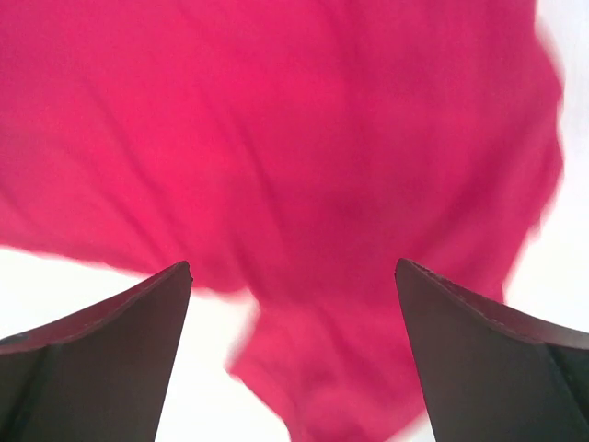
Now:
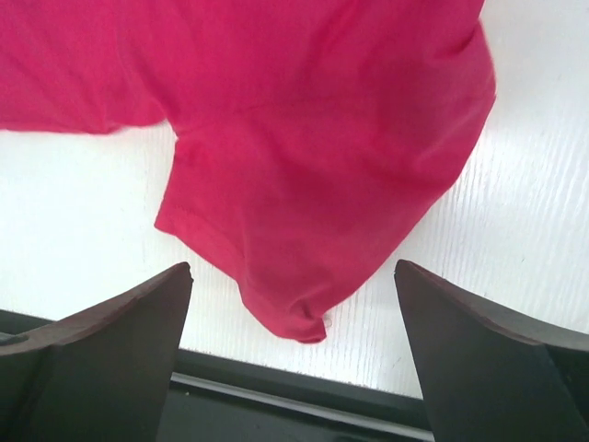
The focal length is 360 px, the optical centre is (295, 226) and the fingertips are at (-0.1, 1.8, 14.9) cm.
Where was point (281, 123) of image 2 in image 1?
[345, 319]
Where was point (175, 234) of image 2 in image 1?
[243, 380]
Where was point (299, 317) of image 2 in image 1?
out of view
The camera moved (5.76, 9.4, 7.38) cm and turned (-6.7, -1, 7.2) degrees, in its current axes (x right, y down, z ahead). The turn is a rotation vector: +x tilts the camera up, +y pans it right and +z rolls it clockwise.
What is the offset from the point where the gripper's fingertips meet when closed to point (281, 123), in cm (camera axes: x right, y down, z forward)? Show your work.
In image 1: (345, 319)
Lens distortion: small
Corrected for the turn = (345, 319) rotated by (6.7, 1, -7.2) degrees = (359, 268)
Parallax in y = 268 - 123 = 145 px
Pixels from centre = 268 - 226 = 42 px
Depth = (focal length × move down - pixels from centre × move ahead) / parallax = (360 × 9.4 - 42 × 7.38) / 145 = (3384 - 309.96) / 145 = 3074.04 / 145 = 21.2 cm
Right of the camera = (x - centre x) × depth / focal length = (281 - 295) × 21.2 / 360 = -0.8 cm
Down from the camera = (y - centre y) × depth / focal length = (123 - 226) × 21.2 / 360 = -6.1 cm
From the fingertips = (right, down, depth) - fingertips = (-0.8, -6.1, 21.2) - (-0.1, 1.8, 14.9) = (-0.7, -7.9, 6.3) cm
If I closed now, would that point be between the fingertips? no
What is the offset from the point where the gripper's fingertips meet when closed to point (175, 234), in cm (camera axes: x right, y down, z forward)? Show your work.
In image 1: (243, 380)
Lens distortion: small
Corrected for the turn = (243, 380) rotated by (6.7, 1, -7.2) degrees = (268, 337)
Parallax in y = 337 - 234 = 103 px
Pixels from centre = 337 - 226 = 111 px
Depth = (focal length × move down - pixels from centre × move ahead) / parallax = (360 × 9.4 - 111 × 7.38) / 103 = (3384 - 819.18) / 103 = 2564.82 / 103 = 24.9 cm
Right of the camera = (x - centre x) × depth / focal length = (175 - 295) × 24.9 / 360 = -8.3 cm
Down from the camera = (y - centre y) × depth / focal length = (234 - 226) × 24.9 / 360 = 0.6 cm
From the fingertips = (right, down, depth) - fingertips = (-8.3, 0.6, 24.9) - (-0.1, 1.8, 14.9) = (-8.2, -1.2, 10.0) cm
If I closed now, would that point be between the fingertips? no
